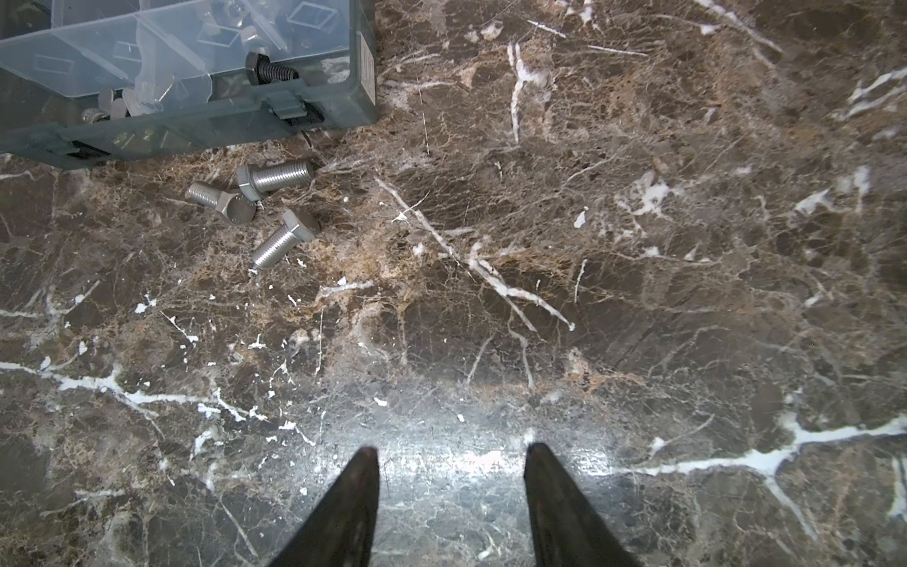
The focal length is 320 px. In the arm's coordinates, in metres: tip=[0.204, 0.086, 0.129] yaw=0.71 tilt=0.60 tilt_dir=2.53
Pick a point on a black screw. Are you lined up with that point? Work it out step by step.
Black screw: at (271, 71)
Where the gripper would land if lowered straight down: (483, 384)
Offset right in the picture ≈ -0.157 m
Offset up in the picture ≈ 0.214 m
Picture right, in the arm's axes = (cos(yaw), sin(yaw)) = (cos(0.71), sin(0.71)) = (0.758, 0.652)
Picture up, in the arm's axes = (-sin(yaw), cos(yaw)) = (-0.652, 0.758)
Move = offset right × picture right + offset up × picture up = -0.157 × (0.758, 0.652) + 0.214 × (-0.652, 0.758) = (-0.259, 0.060) m
Target = tip + move = (0.204, 0.086) + (-0.259, 0.060) = (-0.055, 0.146) m
Length of the move = √((-0.259)² + 0.060²) = 0.266 m
Lined up (within 0.02 m)? 0.266 ≥ 0.02, so no
